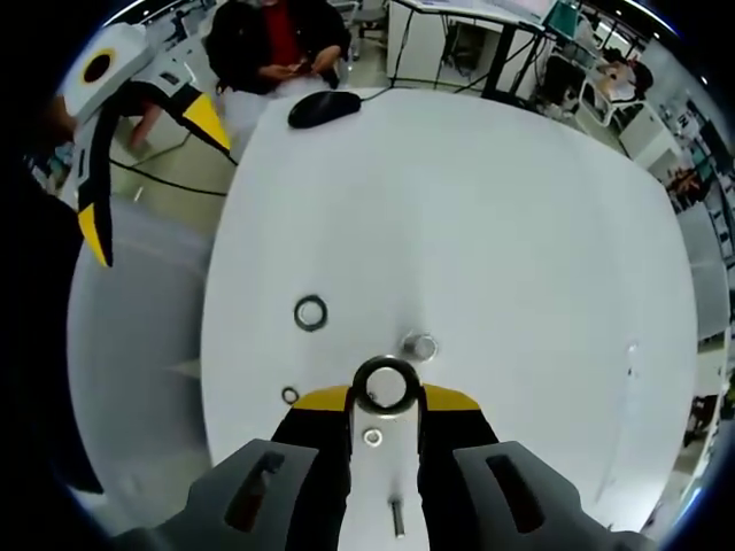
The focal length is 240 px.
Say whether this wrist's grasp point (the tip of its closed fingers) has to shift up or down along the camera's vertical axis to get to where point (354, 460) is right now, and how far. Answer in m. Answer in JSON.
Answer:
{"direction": "down", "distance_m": 0.110}

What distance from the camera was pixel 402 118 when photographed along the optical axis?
11.39 inches

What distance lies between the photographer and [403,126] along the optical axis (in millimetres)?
285

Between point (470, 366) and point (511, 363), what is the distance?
0.155ft

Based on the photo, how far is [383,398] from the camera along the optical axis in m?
0.203

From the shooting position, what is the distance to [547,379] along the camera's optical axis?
0.202m

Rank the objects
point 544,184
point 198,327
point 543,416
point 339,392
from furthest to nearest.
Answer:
point 544,184 → point 198,327 → point 543,416 → point 339,392

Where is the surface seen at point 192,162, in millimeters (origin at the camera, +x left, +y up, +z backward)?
(1277, 829, -1190)

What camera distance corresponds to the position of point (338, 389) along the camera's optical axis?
0.324ft

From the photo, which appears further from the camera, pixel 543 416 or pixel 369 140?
pixel 369 140

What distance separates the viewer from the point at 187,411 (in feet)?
0.640

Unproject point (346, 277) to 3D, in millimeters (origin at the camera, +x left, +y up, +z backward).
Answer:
(28, 4, -232)

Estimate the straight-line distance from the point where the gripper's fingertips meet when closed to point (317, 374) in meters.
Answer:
0.104

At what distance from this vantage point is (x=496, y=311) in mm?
222

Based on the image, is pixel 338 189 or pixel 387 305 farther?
pixel 338 189

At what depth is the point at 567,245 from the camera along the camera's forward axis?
241 mm

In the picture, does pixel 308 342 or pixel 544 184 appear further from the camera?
pixel 544 184

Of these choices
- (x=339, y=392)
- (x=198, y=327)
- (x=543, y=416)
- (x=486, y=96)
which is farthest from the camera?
(x=486, y=96)

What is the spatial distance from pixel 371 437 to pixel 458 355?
0.113 metres

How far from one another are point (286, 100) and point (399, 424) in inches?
19.12

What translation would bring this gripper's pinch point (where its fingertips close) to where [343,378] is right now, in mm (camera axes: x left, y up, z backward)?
(33, -26, -83)

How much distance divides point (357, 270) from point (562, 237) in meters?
0.261

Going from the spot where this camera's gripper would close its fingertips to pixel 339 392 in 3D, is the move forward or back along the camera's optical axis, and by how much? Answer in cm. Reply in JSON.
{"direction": "back", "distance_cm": 2.9}

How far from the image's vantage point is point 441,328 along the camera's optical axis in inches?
8.62

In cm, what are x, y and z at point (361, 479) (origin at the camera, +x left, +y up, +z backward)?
(1.4, -19.4, -18.1)

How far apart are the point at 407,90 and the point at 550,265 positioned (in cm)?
34.4

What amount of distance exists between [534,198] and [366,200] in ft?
0.716
